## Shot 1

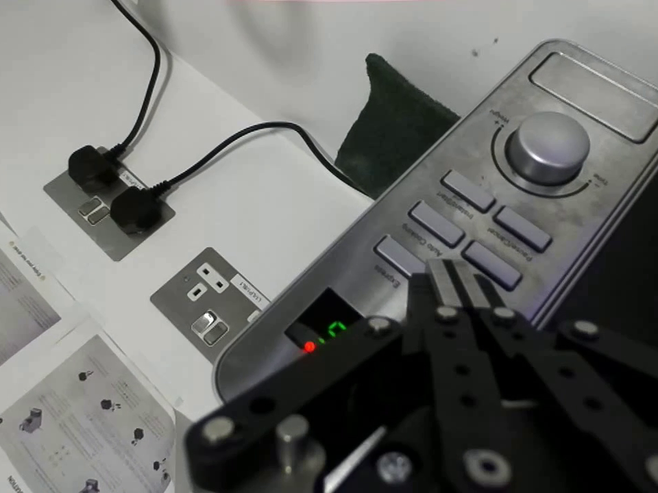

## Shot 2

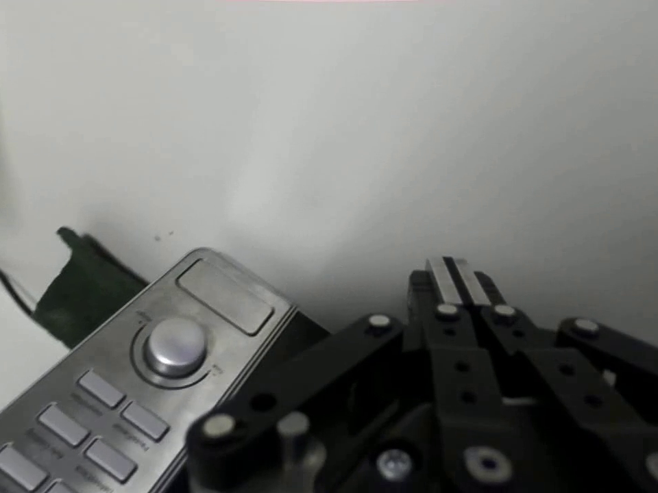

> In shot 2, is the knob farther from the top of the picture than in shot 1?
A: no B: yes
B
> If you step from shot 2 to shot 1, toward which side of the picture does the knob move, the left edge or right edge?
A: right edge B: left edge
A
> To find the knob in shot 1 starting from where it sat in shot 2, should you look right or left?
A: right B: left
A
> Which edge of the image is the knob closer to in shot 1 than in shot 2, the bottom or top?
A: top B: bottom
A
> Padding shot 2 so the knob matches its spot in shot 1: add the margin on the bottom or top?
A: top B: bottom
B
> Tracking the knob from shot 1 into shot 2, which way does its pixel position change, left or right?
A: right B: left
B
